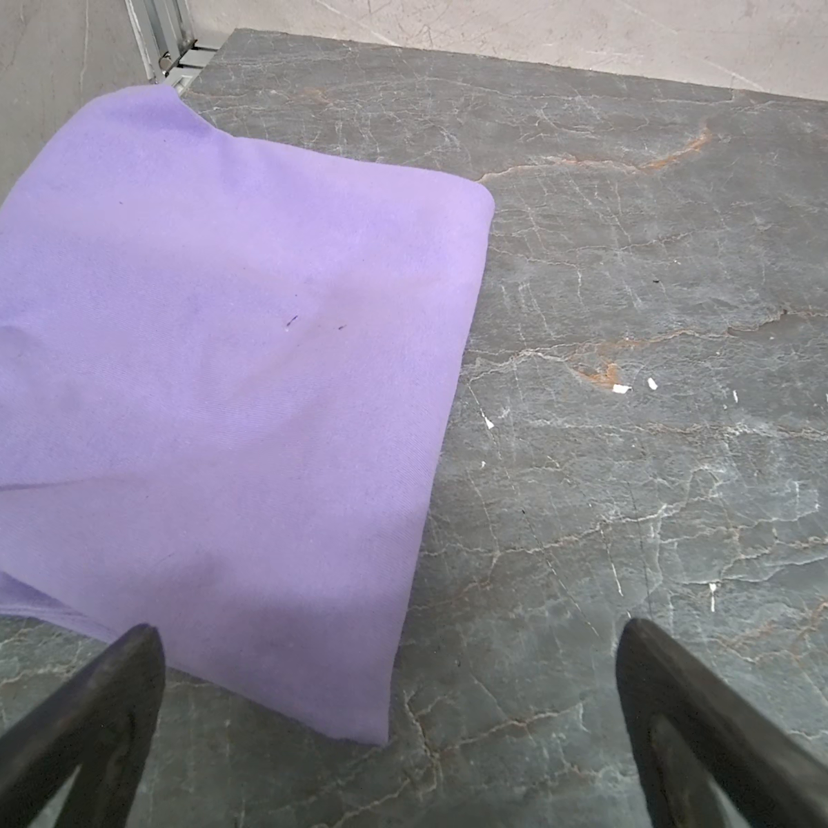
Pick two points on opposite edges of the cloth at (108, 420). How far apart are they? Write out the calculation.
Physical size ≈ 20.0 cm
Endpoints: (51, 621), (197, 115)
Size in the image = √((197 − 51)² + (621 − 115)²) = 527 px
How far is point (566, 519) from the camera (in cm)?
16.1
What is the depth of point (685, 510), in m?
0.163
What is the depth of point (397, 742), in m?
0.126
